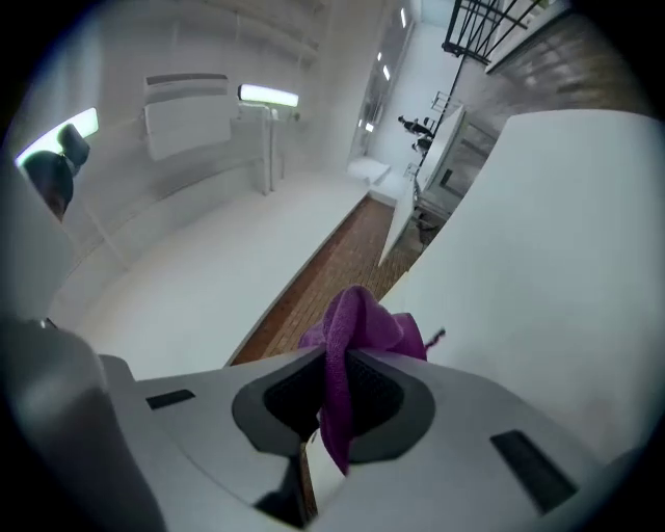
### Quick one: depth of the spot at <288, 134>?
around 2.34m

### Tell me: the cloth located at <364, 322> or the spot at <270, 342>, which is nearer the camera?
the cloth located at <364, 322>

### What depth would a depth sensor at the camera report for the spot at <363, 259>?
around 1.94m

### What distance is the spot at <409, 298> from the camera at?
around 0.46m

### How far does the spot at <380, 200> lie from the point of view of this shot?
around 3.29m

### What's the distance from my viewpoint to the spot at <298, 319>?
around 1.29m

### Kindly provide the distance between the cloth located at <364, 322> and the spot at <268, 254>.
around 1.60m

### Estimate how far from the lens the spot at <268, 254> is.
around 1.52m

